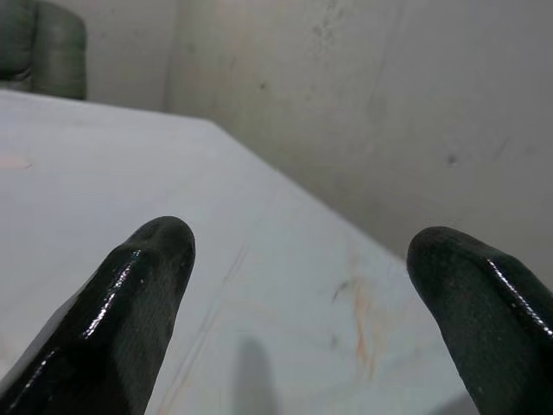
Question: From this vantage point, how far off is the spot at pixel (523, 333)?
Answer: ~62 mm

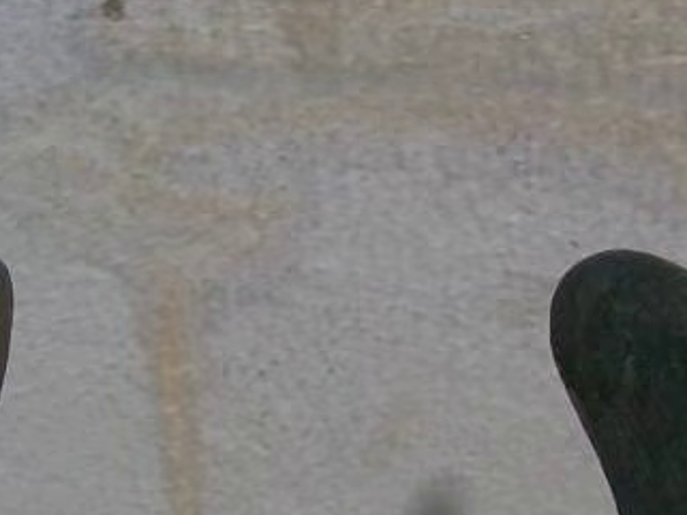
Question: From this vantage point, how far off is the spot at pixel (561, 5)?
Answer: ~118 mm

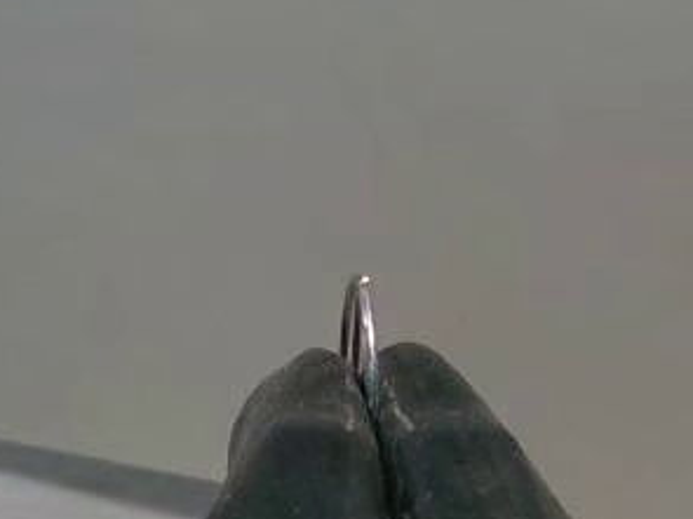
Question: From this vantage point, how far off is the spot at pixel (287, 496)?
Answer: ~65 mm

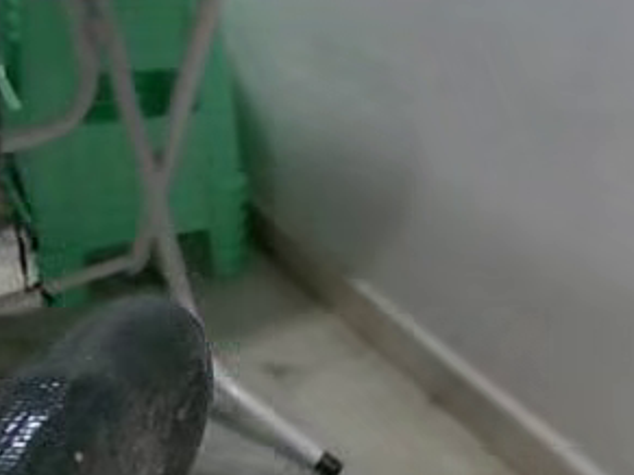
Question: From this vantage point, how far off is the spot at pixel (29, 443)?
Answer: ~70 mm

